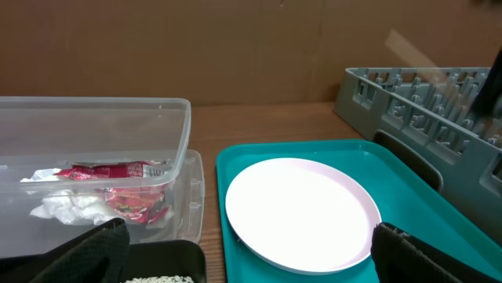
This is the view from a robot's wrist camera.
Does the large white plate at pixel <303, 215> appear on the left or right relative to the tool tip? The answer is right.
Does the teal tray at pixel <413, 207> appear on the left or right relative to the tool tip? The answer is right.
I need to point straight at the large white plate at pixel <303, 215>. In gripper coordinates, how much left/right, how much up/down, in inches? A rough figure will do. To center the large white plate at pixel <303, 215> on the tool axis, the gripper moves 3 inches to the right and 6 inches down.
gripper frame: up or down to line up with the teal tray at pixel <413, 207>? To aim directly at the teal tray at pixel <413, 207>, the end effector must shift, in its own frame, down.
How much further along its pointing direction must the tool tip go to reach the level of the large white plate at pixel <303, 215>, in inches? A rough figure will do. I'd say 7 inches.
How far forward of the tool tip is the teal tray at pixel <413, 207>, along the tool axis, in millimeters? The teal tray at pixel <413, 207> is 202 millimeters ahead.
